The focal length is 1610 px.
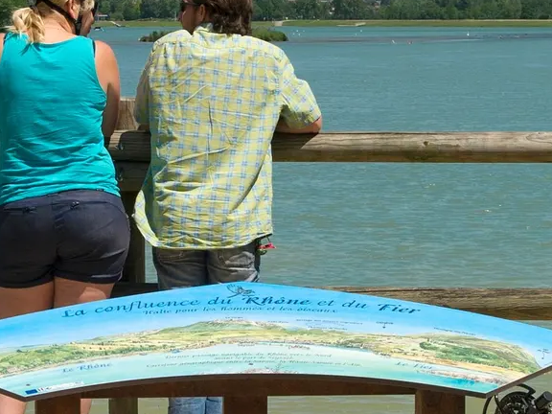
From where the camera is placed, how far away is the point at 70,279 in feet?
18.3

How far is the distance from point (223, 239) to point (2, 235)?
0.76 metres

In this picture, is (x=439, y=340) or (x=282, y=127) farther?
(x=282, y=127)

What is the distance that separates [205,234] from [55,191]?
1.75ft

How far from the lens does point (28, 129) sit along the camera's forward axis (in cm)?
543

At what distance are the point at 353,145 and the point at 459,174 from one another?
25304 millimetres

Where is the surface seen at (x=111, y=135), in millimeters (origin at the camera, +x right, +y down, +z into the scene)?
(-593, -257, 5793)

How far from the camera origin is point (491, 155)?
6.02 m

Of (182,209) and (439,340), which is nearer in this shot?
(439,340)

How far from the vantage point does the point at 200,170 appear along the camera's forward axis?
18.1 ft

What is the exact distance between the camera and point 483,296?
6.11 m

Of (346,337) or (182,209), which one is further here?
(182,209)

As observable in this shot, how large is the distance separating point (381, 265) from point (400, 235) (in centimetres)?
297

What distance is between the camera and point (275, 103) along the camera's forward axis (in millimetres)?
5549

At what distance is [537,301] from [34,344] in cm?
275

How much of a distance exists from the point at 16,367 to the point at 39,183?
1795 millimetres

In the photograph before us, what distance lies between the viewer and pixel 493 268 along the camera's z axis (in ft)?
62.8

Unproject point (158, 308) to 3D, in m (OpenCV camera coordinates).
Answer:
(-0.30, 0.26, 4.12)

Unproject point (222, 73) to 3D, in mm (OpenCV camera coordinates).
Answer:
(-182, -455, 5486)

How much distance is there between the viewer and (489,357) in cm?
383

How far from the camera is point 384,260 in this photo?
1944cm
